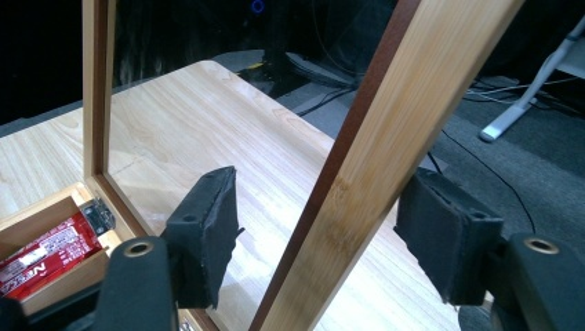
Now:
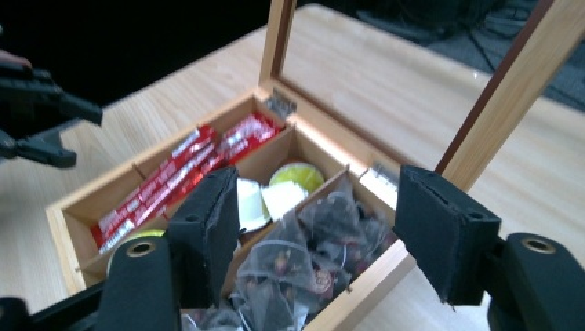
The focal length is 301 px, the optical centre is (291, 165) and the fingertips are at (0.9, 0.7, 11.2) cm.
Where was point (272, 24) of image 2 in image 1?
[87, 106]
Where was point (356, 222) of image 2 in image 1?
out of view
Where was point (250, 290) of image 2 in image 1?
out of view
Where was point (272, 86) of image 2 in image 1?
[94, 187]
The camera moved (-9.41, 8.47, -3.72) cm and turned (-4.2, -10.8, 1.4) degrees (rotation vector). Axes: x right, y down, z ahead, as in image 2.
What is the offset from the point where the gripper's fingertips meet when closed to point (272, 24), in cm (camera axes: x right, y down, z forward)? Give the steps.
In image 1: (87, 106)
Lens distortion: small
Without the rotation = (87, 106) rotated by (4.2, 10.8, -1.4) degrees = (157, 94)
Parallax in x = 157 - 272 = -115 px
Pixels from centre = 157 - 291 = -134 px
Depth = (focal length × move right - pixels from centre × move ahead) / parallax = (301 × (-9.41) - (-134) × (-3.72)) / (-115) = (-2832.41 - 498.48) / (-115) = -3330.89 / (-115) = 29.0 cm
Right of the camera = (x - centre x) × depth / focal length = (272 - 291) × 29.0 / 301 = -1.8 cm
Down from the camera = (y - centre y) × depth / focal length = (24 - 165) × 29.0 / 301 = -13.6 cm
Offset = (right, down, depth) - fingertips = (-1.8, -13.6, 29.0) - (0.9, 0.7, 11.2) = (-2.7, -14.3, 17.8) cm
If I closed now, would that point be between the fingertips? no
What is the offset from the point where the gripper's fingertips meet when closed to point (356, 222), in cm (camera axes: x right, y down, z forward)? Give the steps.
In image 1: out of view, so can't triangulate
Estimated depth ≈ 22.8 cm
Right of the camera = (x - centre x) × depth / focal length = (356 - 291) × 22.8 / 301 = 4.9 cm
Down from the camera = (y - centre y) × depth / focal length = (222 - 165) × 22.8 / 301 = 4.3 cm
Offset = (right, down, depth) - fingertips = (4.9, 4.3, 22.8) - (0.9, 0.7, 11.2) = (4.0, 3.6, 11.6) cm
If I closed now, would that point be between the fingertips? no
